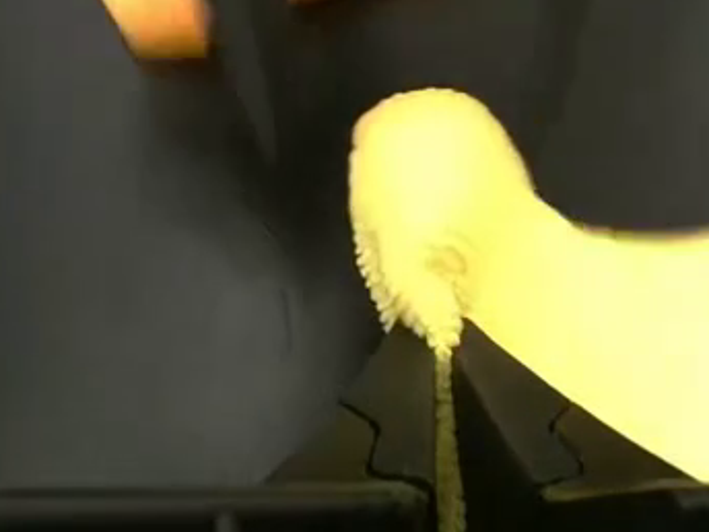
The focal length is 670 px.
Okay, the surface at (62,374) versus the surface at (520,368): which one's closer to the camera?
surface at (520,368)
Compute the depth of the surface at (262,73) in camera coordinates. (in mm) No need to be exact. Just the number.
132
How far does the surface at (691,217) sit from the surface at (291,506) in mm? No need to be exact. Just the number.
195
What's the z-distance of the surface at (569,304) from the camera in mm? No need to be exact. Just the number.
172
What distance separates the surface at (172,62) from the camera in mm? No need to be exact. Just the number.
209
